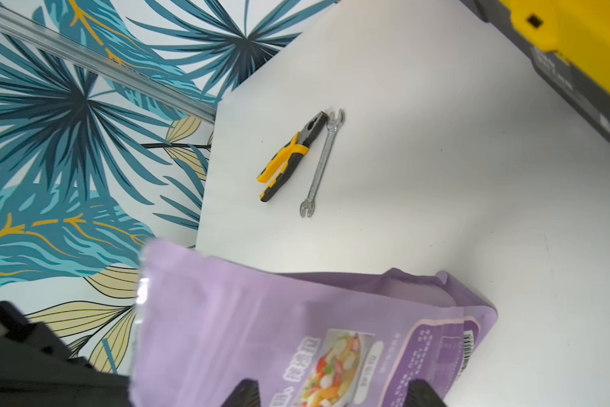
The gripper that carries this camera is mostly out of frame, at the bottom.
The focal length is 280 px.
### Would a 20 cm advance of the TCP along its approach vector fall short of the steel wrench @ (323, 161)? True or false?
true

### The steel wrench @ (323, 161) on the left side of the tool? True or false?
true

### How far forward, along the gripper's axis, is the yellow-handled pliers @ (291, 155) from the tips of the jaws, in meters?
0.380 m

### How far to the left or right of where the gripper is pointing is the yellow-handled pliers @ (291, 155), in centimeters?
left 6.6 cm

